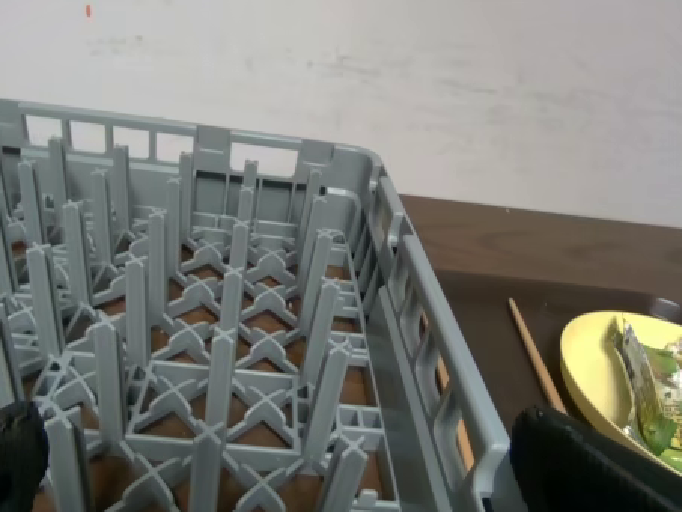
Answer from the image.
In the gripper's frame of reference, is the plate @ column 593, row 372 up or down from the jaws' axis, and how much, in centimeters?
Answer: down by 16.3
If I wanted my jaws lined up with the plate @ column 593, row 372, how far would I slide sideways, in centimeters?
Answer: right by 23.8
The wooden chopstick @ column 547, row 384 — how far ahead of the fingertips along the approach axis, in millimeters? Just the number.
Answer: 202
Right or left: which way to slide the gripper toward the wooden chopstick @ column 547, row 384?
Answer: right
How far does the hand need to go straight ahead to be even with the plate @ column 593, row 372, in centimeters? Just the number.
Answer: 21.7
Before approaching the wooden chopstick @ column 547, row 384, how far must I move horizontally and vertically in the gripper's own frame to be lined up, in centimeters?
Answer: right by 19.5, then down by 16.2
